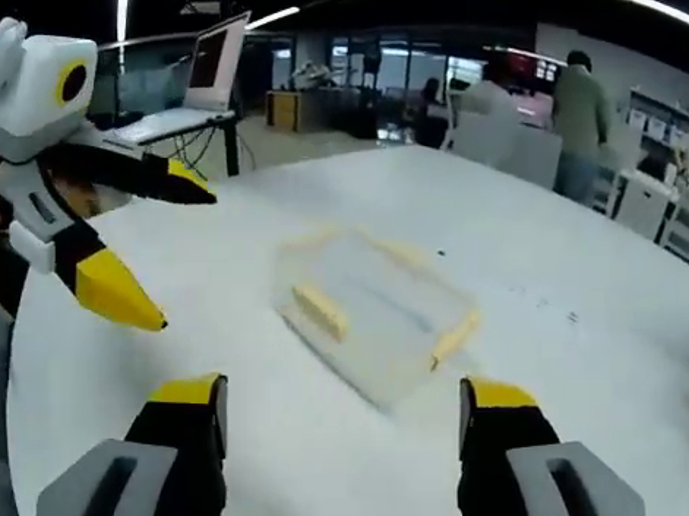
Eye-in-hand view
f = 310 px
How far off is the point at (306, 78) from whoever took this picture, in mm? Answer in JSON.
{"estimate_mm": 4961}
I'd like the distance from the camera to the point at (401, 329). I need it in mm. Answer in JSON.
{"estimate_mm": 309}
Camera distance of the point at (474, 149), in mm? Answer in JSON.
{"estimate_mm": 1181}
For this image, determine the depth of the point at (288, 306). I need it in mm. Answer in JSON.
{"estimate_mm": 312}
